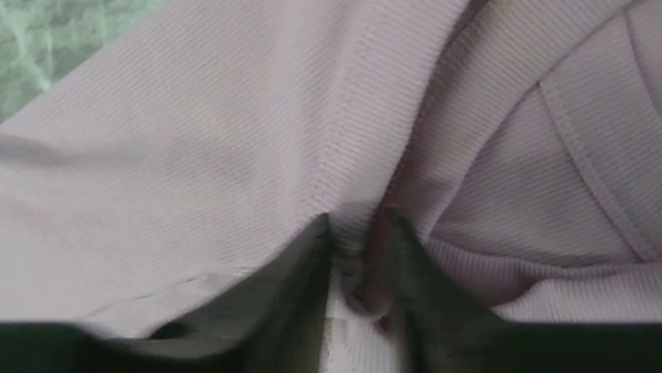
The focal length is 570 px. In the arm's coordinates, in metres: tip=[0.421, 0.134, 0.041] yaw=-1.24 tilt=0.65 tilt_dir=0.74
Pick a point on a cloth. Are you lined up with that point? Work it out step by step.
Cloth: pixel (535, 33)
Going straight down, the gripper lands at: (366, 221)
Offset right in the picture ≈ 0.040 m
Offset up in the picture ≈ 0.050 m
Picture right, in the arm's axes = (cos(yaw), sin(yaw)) = (cos(-1.24), sin(-1.24)) = (0.325, -0.946)
Picture up, in the arm's axes = (-sin(yaw), cos(yaw)) = (0.946, 0.325)
Move = offset right * picture right + offset up * picture up = 0.040 * (0.325, -0.946) + 0.050 * (0.946, 0.325) = (0.060, -0.022) m
Goal = tip + move = (0.421, 0.134) + (0.060, -0.022) = (0.481, 0.112) m
Distance to move = sqrt(0.060^2 + (-0.022)^2) = 0.064 m
Lined up (within 0.02 m)? 0.064 >= 0.02, so no
